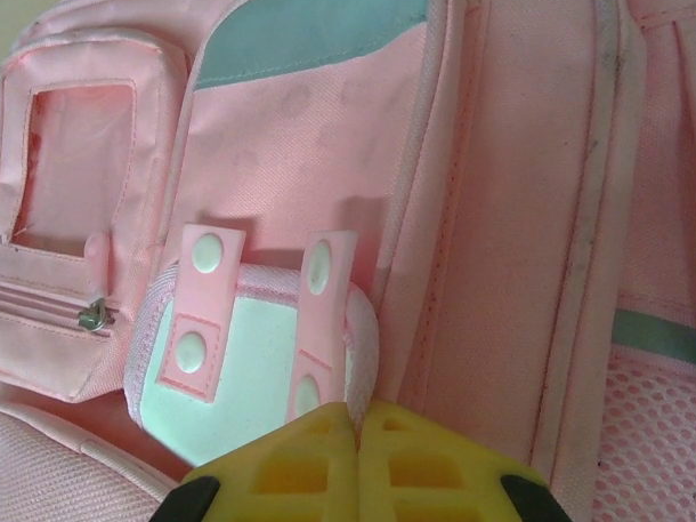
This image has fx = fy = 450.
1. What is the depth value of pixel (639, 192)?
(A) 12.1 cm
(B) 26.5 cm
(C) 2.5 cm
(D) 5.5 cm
A
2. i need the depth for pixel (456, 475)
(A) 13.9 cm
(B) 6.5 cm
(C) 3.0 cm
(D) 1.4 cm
B
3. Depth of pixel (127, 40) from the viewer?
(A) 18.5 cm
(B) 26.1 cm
A
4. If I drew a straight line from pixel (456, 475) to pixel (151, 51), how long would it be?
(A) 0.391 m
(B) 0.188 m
B
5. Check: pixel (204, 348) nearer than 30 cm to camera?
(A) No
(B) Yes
B
